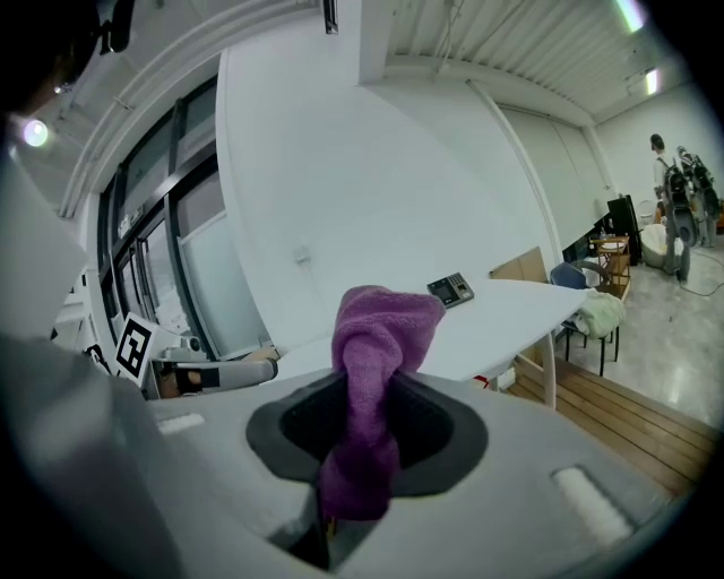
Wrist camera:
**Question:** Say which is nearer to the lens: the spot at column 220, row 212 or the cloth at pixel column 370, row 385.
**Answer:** the cloth at pixel column 370, row 385

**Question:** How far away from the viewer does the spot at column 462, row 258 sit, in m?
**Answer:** 1.015 m

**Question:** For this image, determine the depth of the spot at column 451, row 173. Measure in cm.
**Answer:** 97.8 cm

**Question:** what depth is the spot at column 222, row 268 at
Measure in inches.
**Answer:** 49.0 in

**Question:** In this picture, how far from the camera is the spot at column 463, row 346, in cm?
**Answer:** 38.6 cm

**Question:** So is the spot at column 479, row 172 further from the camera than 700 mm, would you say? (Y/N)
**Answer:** Y

